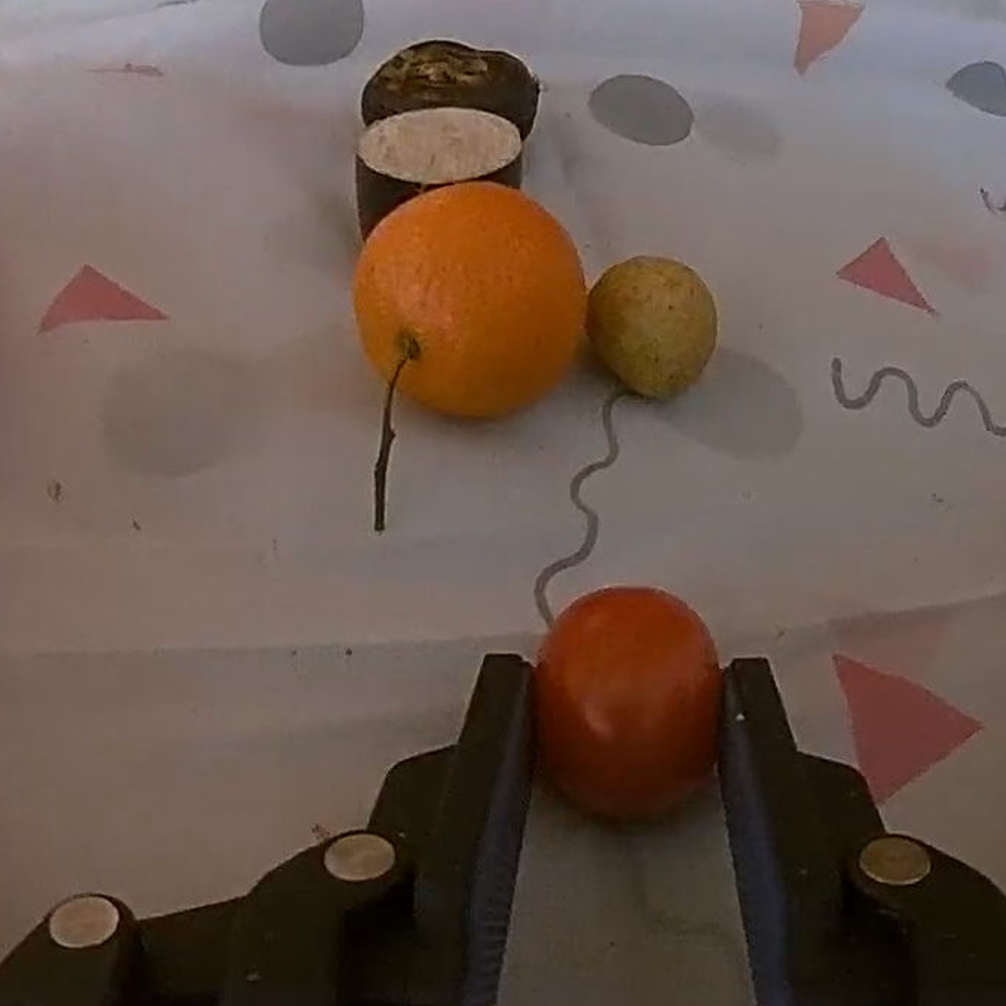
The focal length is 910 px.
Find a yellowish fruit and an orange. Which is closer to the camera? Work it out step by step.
Yellowish fruit: pixel (647, 311), depth ≈ 16.5 cm
Orange: pixel (465, 284), depth ≈ 14.4 cm
Comparison: 14.4 < 16.5
Closer to the camera: orange
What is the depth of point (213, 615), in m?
0.12
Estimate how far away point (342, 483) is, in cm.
14.7
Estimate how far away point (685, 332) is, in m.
0.17
